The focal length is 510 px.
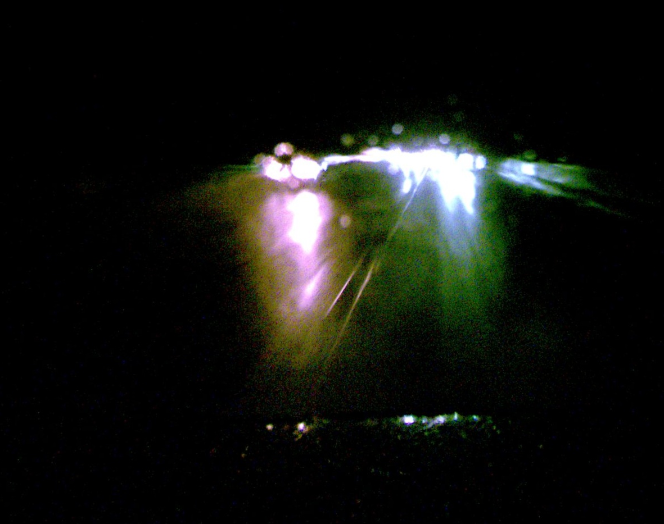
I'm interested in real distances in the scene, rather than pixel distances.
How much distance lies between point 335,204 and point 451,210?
175 inches

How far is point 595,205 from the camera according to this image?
39.0ft

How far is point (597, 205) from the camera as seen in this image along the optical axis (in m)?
11.7

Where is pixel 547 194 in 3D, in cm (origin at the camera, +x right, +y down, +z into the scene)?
(702, -206, 1597)

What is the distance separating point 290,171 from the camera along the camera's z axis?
947 inches

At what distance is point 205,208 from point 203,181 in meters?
11.2

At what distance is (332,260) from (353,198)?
999 cm

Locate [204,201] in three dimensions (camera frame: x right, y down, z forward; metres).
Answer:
(-4.55, -2.23, 19.58)

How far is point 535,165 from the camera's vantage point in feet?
67.2

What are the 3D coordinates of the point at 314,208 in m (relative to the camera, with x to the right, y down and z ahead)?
(-0.55, -1.54, 15.33)

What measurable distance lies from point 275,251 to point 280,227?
113 inches

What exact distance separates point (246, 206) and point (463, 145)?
14.1m

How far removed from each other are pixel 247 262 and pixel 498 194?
11.0 meters

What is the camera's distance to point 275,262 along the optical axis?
27.2ft

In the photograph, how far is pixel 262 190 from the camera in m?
24.2

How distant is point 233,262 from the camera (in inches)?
338

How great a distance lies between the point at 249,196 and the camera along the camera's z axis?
20.5m

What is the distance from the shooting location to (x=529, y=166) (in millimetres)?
21624

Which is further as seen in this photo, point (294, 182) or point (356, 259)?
point (294, 182)
